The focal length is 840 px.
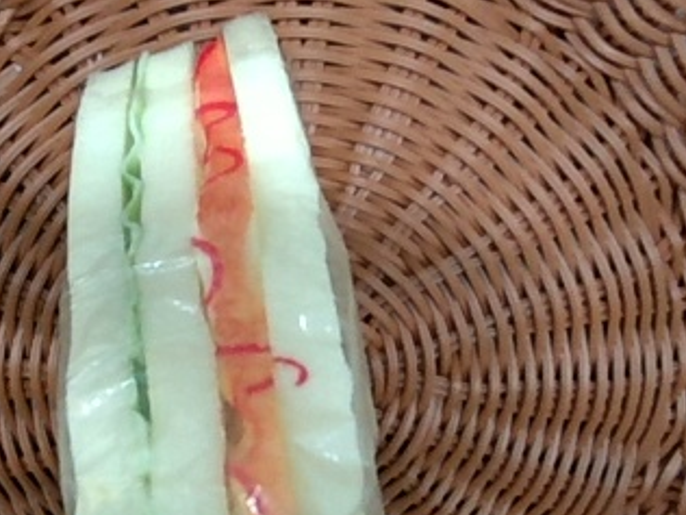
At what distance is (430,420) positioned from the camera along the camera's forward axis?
0.754ft

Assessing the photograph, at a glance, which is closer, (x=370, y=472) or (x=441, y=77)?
(x=370, y=472)

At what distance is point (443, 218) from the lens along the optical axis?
21.8 cm

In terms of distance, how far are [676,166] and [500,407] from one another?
7.7 cm

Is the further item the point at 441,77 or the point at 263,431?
the point at 441,77

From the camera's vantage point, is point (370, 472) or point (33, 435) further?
point (33, 435)

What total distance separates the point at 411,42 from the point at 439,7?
0.035 ft

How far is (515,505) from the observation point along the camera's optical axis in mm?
236

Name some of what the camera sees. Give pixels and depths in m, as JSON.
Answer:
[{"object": "sandwich", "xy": [218, 403], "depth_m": 0.134}]

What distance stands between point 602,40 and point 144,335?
0.134 metres

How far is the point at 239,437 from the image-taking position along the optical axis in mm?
132

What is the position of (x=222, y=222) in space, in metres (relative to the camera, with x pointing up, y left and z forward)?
(0.006, 0.022, 0.153)

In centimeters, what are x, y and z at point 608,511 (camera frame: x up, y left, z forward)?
(-7.0, -7.3, 23.8)

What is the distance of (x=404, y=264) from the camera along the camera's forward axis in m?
0.221

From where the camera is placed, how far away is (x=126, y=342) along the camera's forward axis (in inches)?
5.58

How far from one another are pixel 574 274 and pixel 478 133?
4.6cm

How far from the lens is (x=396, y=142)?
0.212m

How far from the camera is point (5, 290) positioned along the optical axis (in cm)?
21.4
